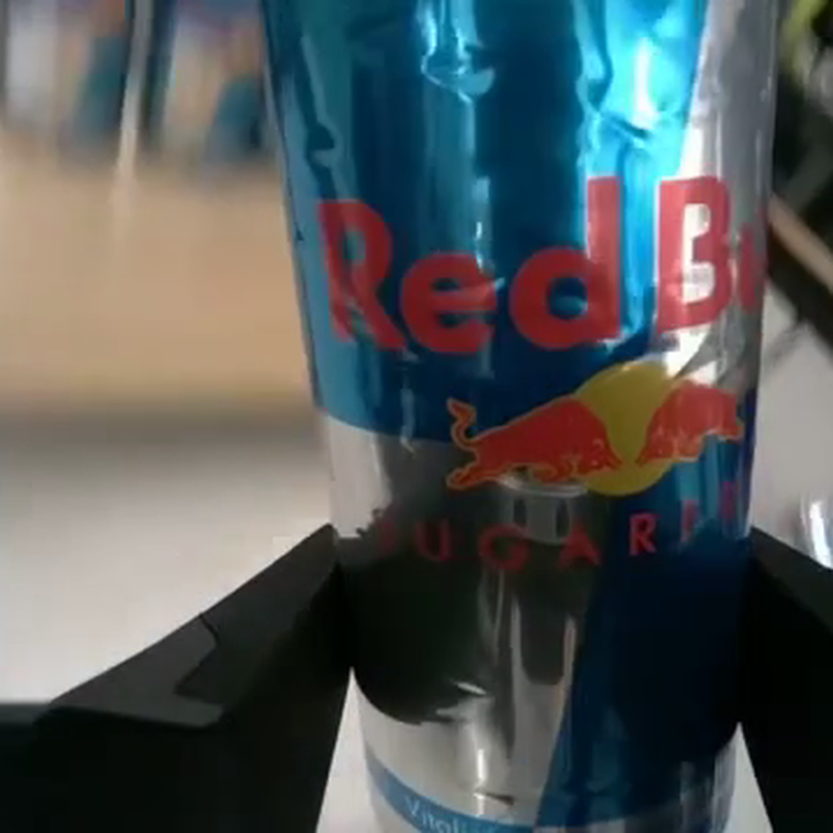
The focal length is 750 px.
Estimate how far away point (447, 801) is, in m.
0.082
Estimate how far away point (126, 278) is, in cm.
30.4
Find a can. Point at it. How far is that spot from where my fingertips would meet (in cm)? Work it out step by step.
Where the fingertips would meet: pixel (516, 556), depth ~ 11.0 cm
Can: pixel (531, 396), depth ~ 6.7 cm
Ahead = object depth - fingertip depth = 6.7 - 11.0 = -4.3 cm
Right of the fingertips ~ -0.3 cm
Down from the fingertips ~ -2.2 cm
Distance = sqrt(ahead**2 + right**2 + down**2) = sqrt((-4.3)**2 + (-0.3)**2 + (-2.2)**2) = 4.8 cm
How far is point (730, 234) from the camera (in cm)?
6.7
